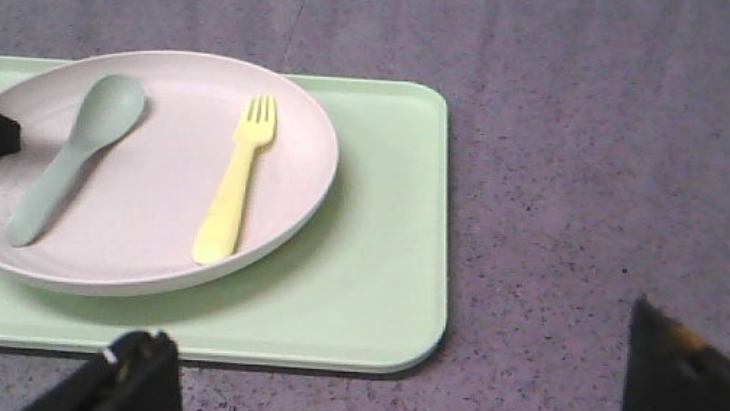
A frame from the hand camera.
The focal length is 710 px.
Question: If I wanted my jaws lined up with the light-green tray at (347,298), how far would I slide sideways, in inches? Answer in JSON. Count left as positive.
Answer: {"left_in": 0.9}

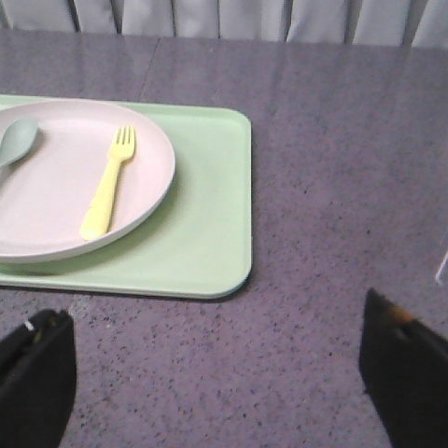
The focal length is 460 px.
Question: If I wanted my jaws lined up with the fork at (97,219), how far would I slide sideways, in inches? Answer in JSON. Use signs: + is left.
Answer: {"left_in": 3.8}

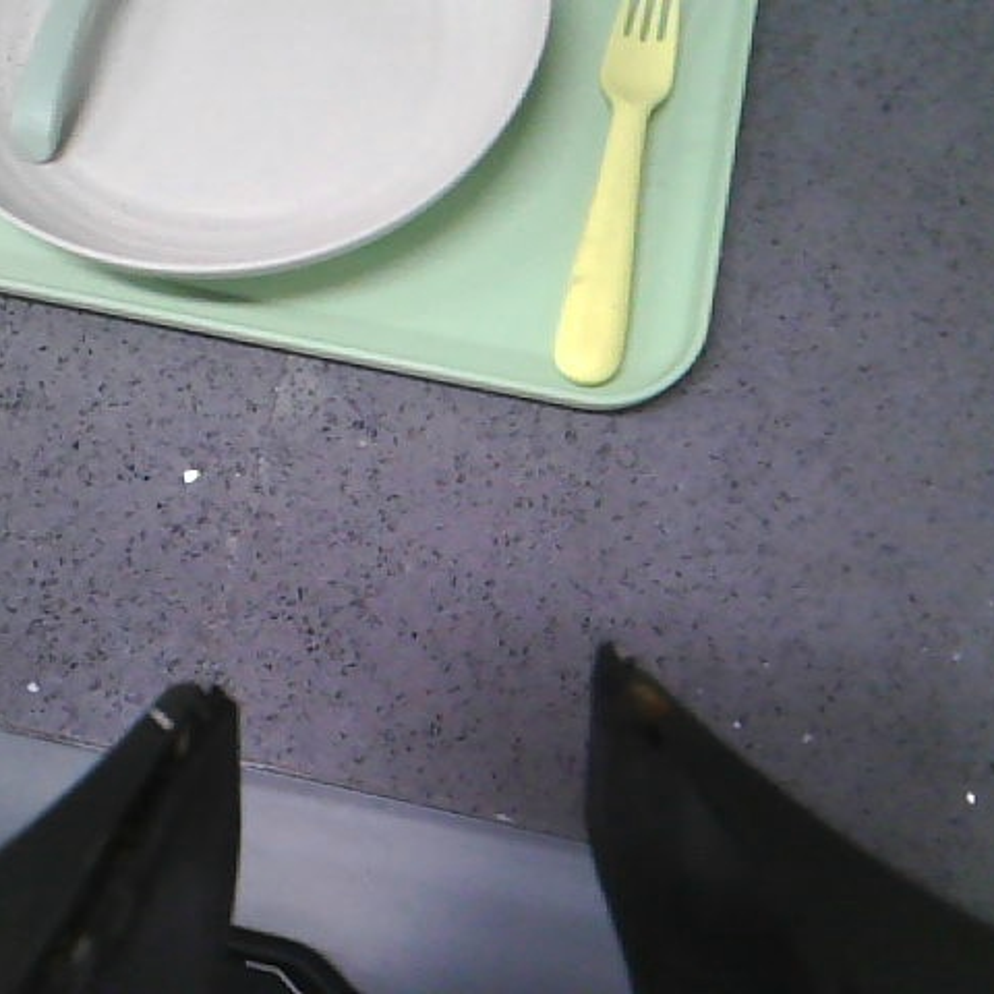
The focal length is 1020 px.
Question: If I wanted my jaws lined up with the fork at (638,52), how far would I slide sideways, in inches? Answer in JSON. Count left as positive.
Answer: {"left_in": -3.4}

